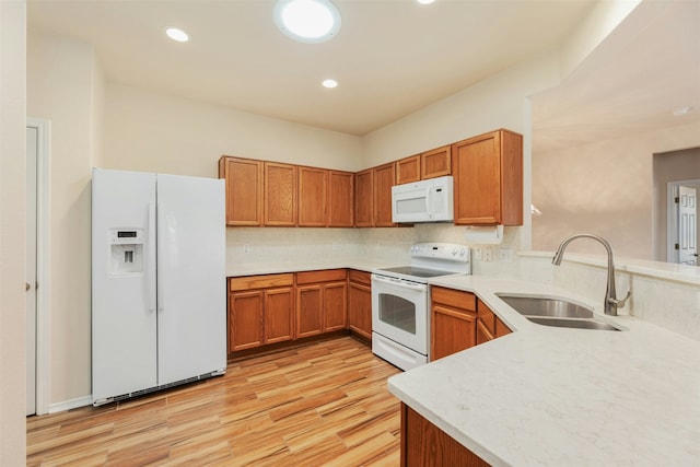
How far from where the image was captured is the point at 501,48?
7.62 feet

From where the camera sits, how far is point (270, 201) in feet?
11.1

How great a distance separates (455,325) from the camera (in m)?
2.27

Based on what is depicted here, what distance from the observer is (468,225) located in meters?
2.82

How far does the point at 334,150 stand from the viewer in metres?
4.24

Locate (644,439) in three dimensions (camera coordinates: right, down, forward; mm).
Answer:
(604, 421, 595)

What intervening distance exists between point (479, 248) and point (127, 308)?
10.1ft

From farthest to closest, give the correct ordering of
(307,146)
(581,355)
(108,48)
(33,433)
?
(307,146) > (108,48) > (33,433) > (581,355)

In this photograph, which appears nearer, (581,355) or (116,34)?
(581,355)

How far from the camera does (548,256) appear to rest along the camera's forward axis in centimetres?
227

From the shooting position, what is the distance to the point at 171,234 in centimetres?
241

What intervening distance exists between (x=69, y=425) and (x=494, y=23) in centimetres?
404

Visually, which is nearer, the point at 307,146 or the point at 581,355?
the point at 581,355

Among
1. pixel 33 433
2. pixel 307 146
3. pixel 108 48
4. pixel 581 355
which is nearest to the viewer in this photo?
pixel 581 355

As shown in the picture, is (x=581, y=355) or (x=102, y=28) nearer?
(x=581, y=355)

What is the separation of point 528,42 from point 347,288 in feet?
9.51

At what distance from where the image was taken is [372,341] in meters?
3.12

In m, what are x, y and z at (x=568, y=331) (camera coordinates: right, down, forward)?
(0.95, 0.43, 1.26)

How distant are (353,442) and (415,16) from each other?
280cm

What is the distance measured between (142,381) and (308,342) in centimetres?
160

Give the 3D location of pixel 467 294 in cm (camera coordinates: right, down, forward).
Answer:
(89, 46, 219)

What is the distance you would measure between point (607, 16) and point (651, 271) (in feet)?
4.99

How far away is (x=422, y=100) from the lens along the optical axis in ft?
10.6
